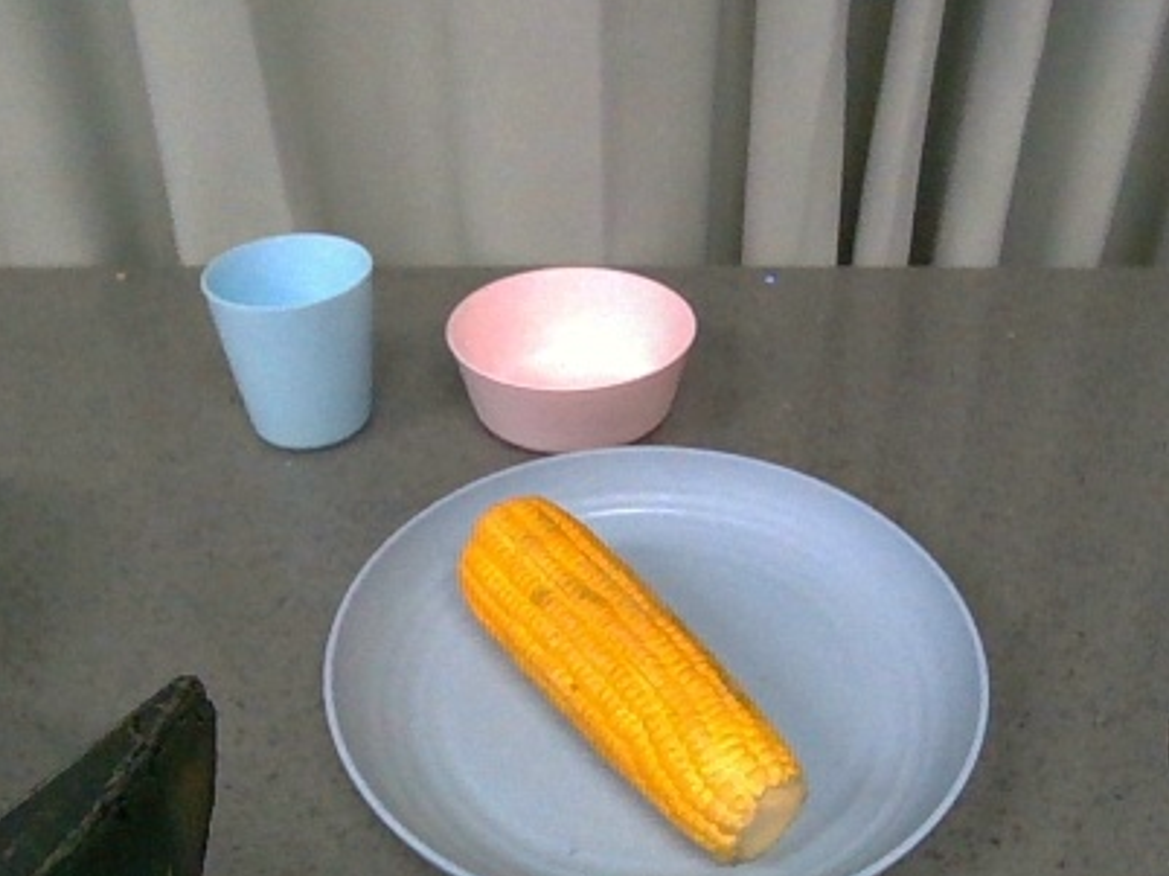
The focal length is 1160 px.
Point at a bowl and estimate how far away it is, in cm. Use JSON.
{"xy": [571, 356], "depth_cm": 60.1}
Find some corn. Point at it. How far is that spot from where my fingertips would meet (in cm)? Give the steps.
Where the fingertips would meet: pixel (685, 704), depth ≈ 10.0 cm
Corn: pixel (551, 592), depth ≈ 39.2 cm
Forward = object depth − fingertip depth = 39.2 − 10.0 = 29.2 cm
Right of the fingertips ≈ -2.2 cm
Down from the fingertips ≈ 2.8 cm
Straight-line distance = √(forward² + right² + down²) = √(29.2² + (-2.2)² + 2.8²) = 29.4 cm
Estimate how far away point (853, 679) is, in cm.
41.5
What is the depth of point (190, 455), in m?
0.55
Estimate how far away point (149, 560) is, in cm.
48.5
